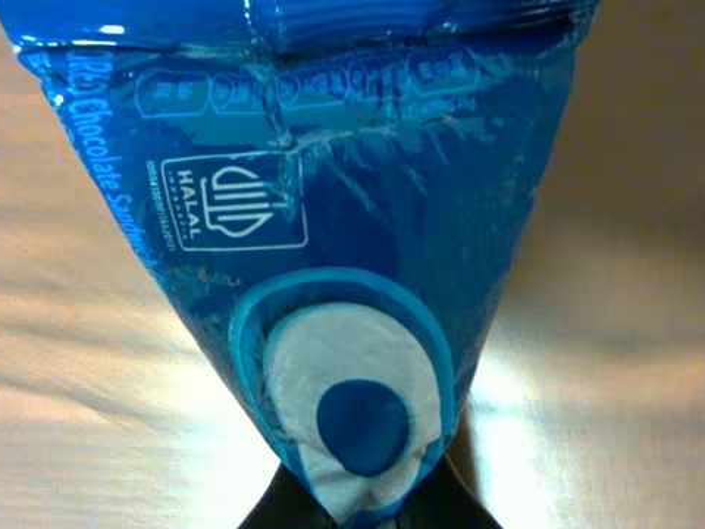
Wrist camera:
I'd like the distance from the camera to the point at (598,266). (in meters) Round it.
It's 0.10 m away.
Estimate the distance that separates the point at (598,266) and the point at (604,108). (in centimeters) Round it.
3 cm or so.
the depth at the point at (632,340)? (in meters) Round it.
That's 0.10 m.
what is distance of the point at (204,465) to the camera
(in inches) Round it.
I'd estimate 5 in.
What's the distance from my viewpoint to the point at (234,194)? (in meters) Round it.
It's about 0.06 m away.
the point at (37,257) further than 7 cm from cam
yep
